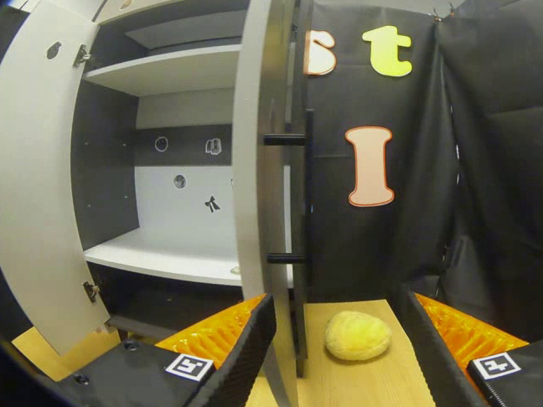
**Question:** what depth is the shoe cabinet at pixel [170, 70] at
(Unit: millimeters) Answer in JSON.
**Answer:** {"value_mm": 391}

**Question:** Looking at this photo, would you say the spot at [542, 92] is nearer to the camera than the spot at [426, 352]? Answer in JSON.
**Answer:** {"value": false}

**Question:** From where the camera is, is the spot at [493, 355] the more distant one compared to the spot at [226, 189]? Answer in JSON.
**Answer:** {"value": false}

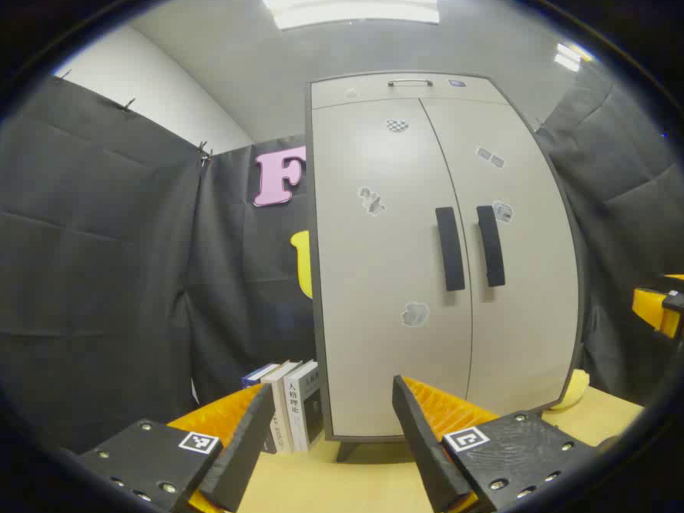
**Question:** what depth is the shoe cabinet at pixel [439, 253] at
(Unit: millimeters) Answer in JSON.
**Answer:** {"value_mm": 394}

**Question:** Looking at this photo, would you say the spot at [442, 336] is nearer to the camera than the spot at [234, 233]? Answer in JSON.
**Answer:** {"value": true}

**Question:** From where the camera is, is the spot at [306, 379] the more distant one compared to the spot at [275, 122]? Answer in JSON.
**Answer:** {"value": false}

